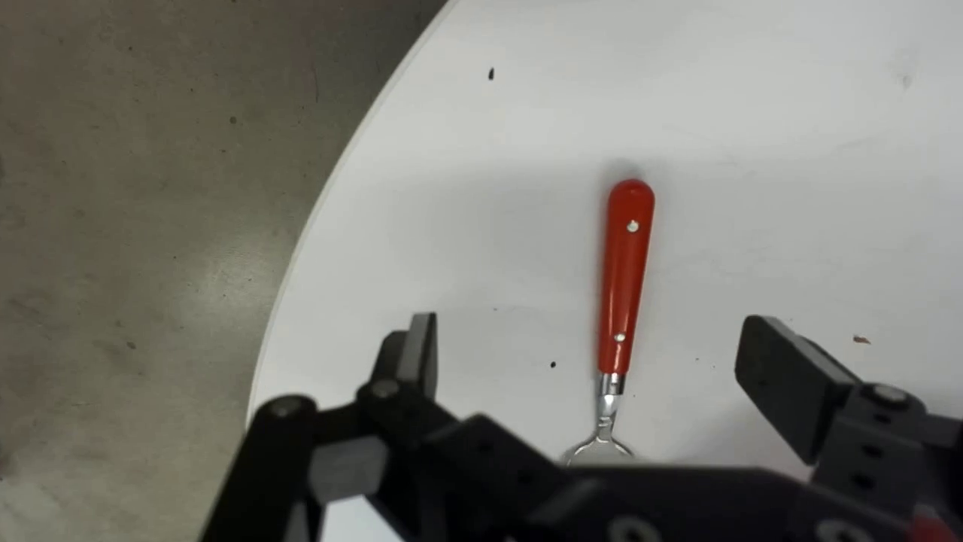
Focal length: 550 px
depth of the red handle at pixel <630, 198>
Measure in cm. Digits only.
20.9

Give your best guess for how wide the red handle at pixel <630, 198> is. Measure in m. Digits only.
0.016

